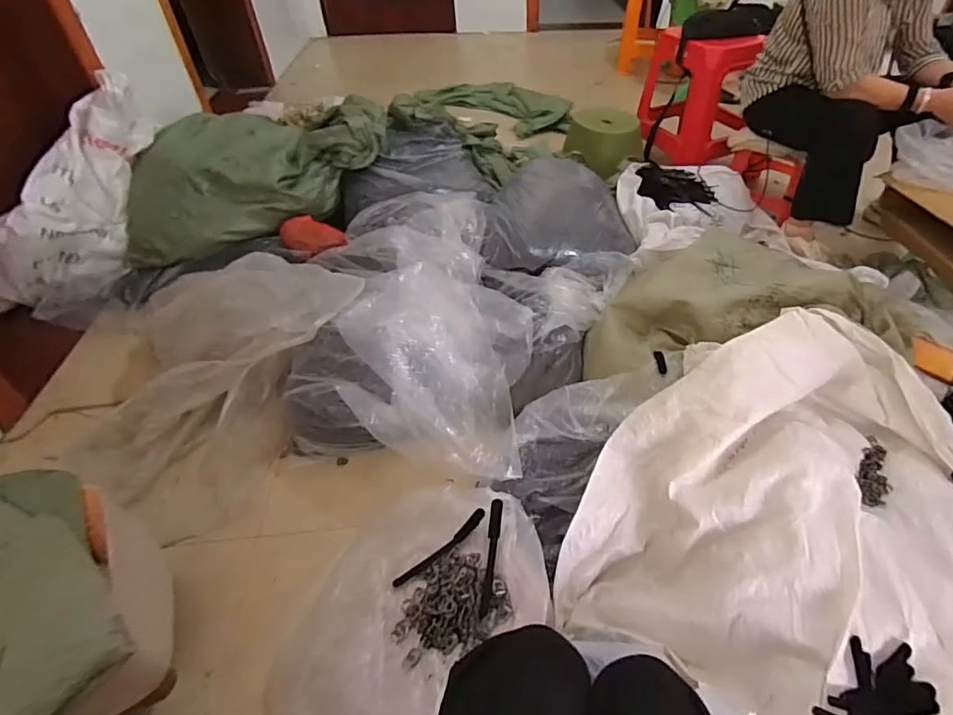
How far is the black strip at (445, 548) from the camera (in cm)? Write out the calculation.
Endpoints: (393, 588), (485, 510)
Real size ≈ 17.0 cm
Size in the image = √((485 − 393)² + (588 − 510)²) = 121 px
Focal length ≈ 520 px
Depth = focal length × real size / size in the image = 520 × 17.0 / 121 = 73.1 cm
